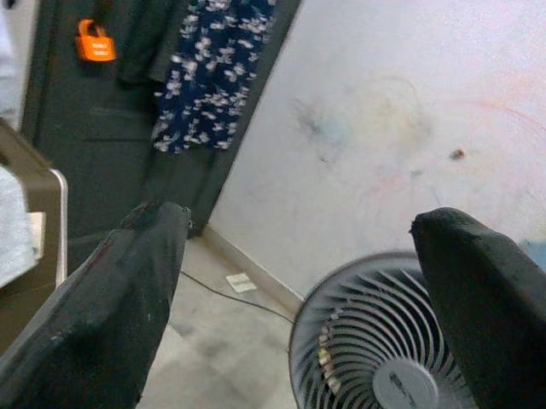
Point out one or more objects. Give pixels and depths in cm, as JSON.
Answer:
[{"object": "fan grille", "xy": [375, 342], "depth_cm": 37.0}]

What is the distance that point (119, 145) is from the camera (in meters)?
0.950

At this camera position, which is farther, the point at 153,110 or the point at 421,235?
the point at 153,110

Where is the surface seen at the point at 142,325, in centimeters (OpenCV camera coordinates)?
(-2.7, 2.6, 7.1)

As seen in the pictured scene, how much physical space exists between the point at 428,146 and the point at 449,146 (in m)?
0.060

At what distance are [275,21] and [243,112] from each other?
333 millimetres

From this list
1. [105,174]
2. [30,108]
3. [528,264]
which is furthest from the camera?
[105,174]

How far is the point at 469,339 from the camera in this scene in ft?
0.248

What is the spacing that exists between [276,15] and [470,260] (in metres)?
1.288

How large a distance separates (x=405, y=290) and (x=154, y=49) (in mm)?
783

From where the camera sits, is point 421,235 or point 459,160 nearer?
point 421,235

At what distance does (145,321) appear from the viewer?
0.072 m

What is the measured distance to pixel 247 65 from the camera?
1073 mm

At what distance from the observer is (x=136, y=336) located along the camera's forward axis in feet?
0.227

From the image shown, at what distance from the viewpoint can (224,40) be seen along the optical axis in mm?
1003

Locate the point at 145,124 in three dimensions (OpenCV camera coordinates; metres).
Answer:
(-0.367, -0.218, 0.982)

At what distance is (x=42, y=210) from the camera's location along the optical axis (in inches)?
13.24

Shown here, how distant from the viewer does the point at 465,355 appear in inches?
3.07
